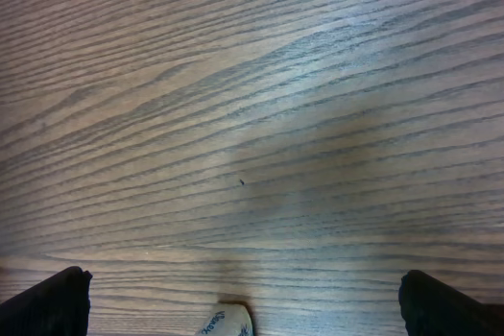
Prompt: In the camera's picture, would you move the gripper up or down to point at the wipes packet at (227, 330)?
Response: down

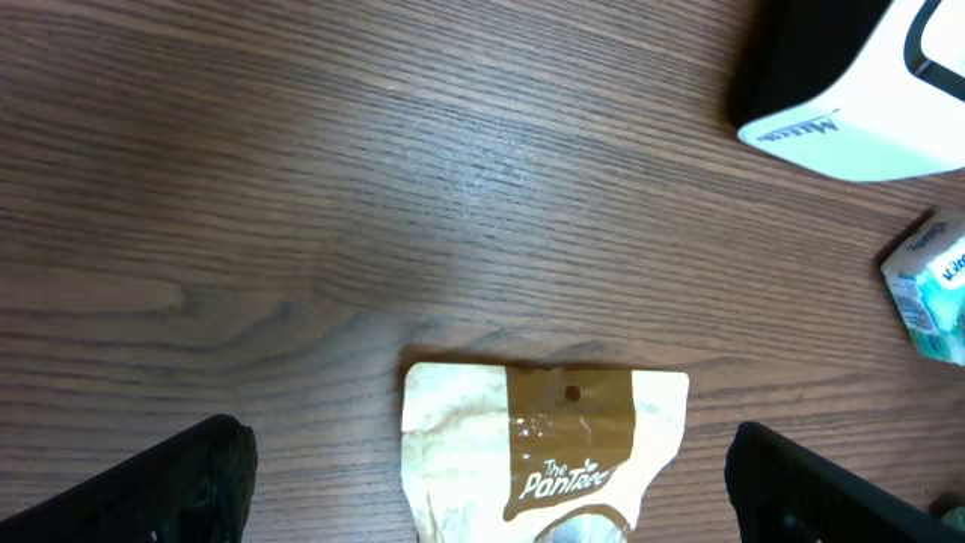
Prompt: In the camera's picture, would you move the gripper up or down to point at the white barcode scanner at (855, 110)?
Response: up

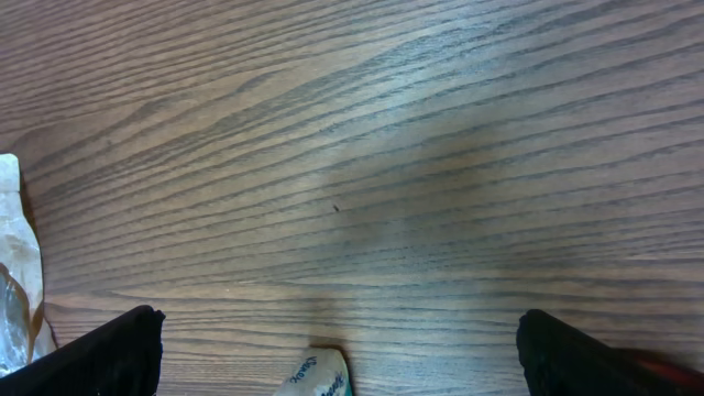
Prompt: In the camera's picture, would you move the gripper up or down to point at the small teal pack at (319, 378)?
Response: down

